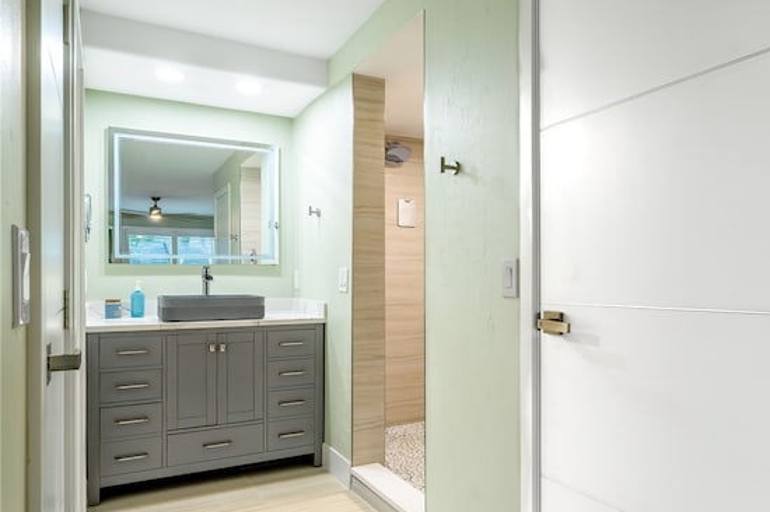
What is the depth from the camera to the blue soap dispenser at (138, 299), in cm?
320.9
